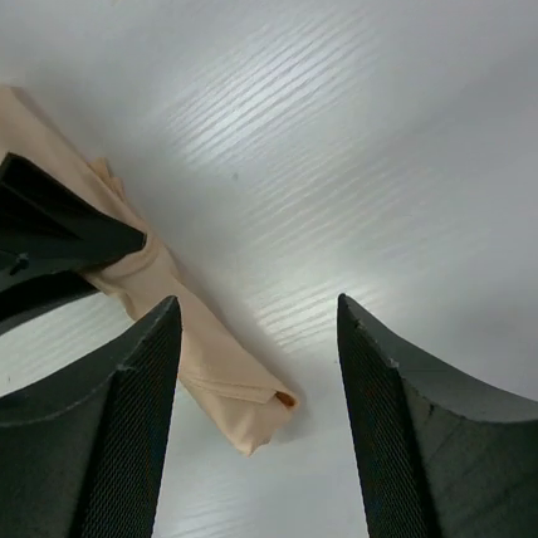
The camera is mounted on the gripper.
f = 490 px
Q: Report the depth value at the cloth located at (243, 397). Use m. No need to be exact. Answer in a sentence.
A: The cloth has a depth from the camera of 0.25 m.
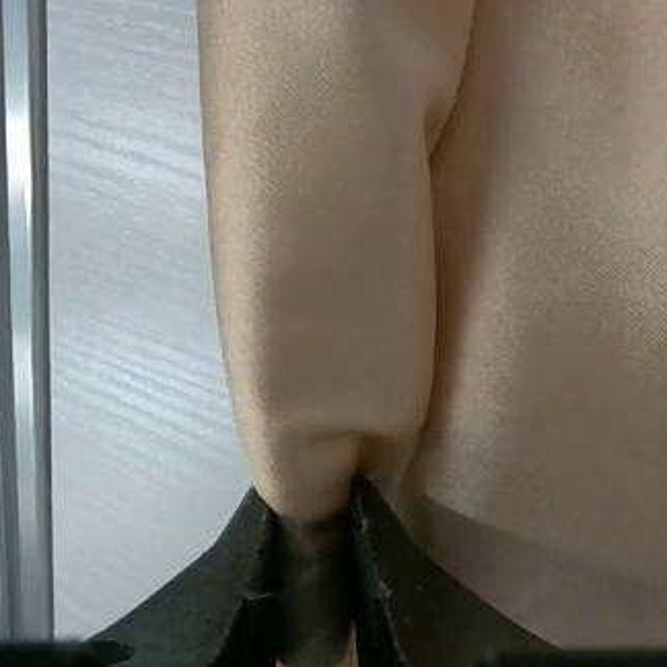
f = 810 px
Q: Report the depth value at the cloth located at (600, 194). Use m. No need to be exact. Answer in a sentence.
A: The cloth has a depth from the camera of 0.11 m.
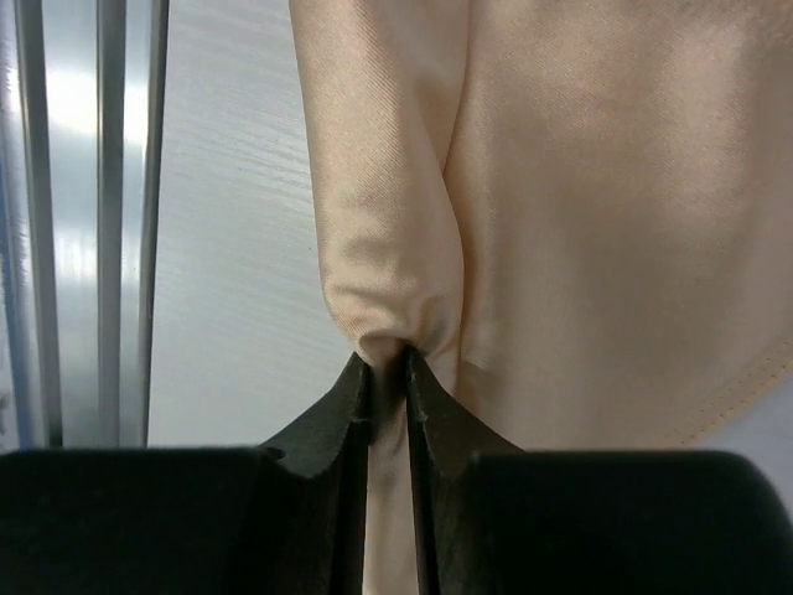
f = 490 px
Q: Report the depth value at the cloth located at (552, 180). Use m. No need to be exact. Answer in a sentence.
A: The cloth has a depth from the camera of 0.12 m.
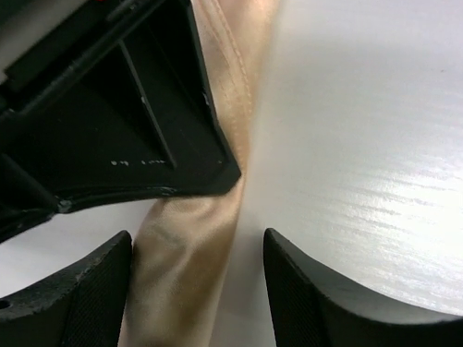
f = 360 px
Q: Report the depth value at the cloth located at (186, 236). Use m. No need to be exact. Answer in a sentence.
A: The cloth has a depth from the camera of 0.15 m.
